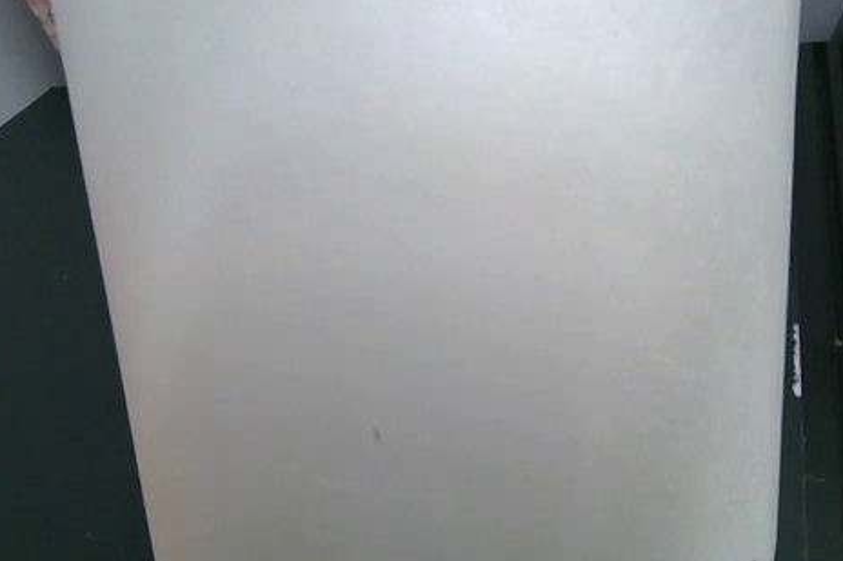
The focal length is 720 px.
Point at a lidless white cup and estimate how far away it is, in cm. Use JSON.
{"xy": [442, 198], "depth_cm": 5.3}
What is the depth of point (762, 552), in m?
0.07
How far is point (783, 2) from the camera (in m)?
0.06
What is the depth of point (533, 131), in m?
0.05
